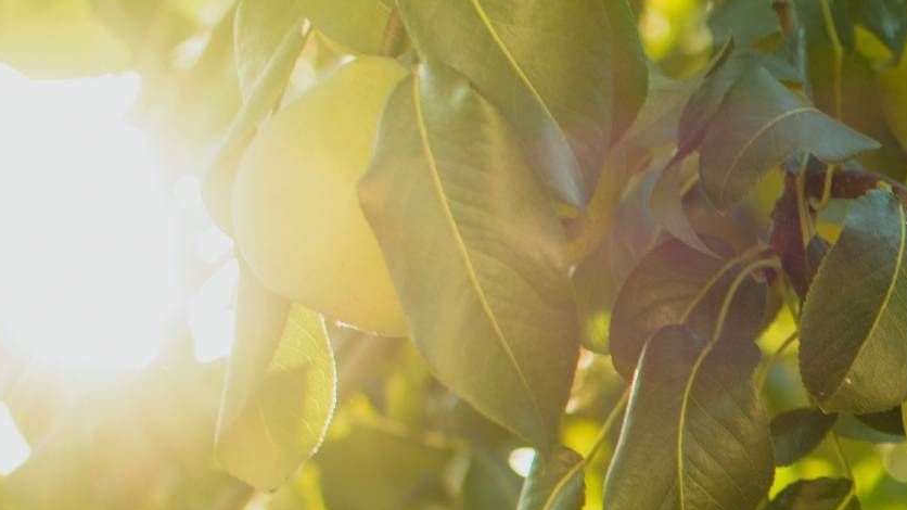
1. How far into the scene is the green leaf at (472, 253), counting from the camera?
71.0 cm.
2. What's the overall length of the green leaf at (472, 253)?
9.9 cm.
